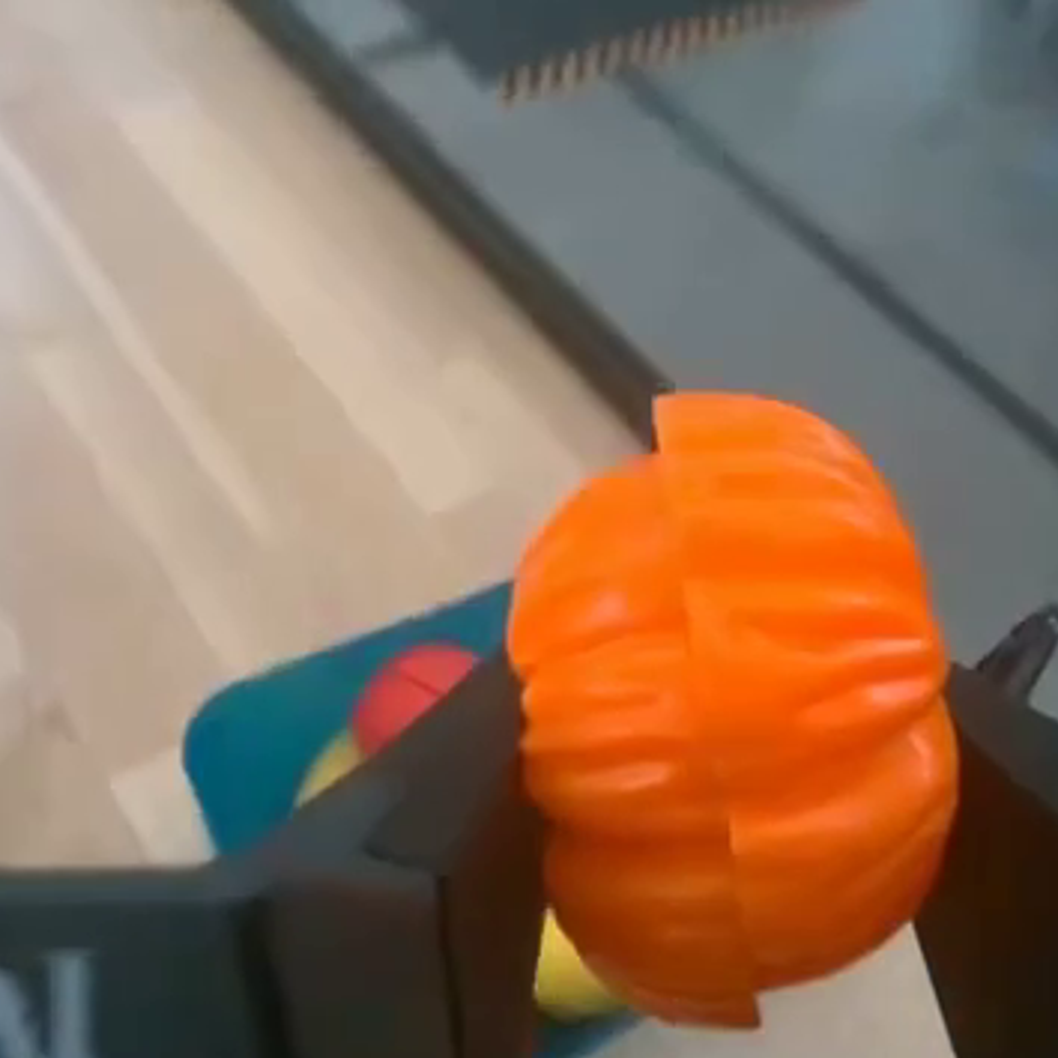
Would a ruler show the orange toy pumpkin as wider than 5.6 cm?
No.
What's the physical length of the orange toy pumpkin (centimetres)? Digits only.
5.6
